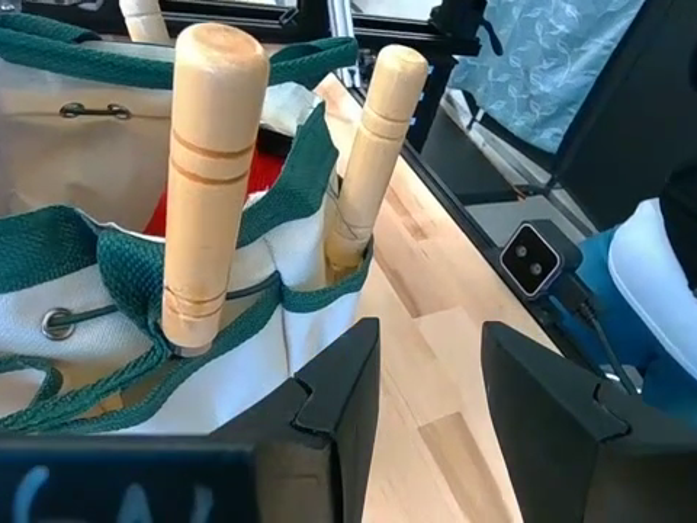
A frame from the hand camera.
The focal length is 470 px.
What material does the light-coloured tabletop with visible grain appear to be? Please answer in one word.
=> Wood
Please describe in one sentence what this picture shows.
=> Two dark gripper jaws extend over a light tabletop beside a white fabric container with green trim holding turned, pale handles, while a small device with a cable and a person in blue clothing appear at the right.
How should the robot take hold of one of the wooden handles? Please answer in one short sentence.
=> It should close its jaws firmly around the shaft and lift the handle gently clear of the fabric.
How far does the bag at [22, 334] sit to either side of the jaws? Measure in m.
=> left by 0.116 metres
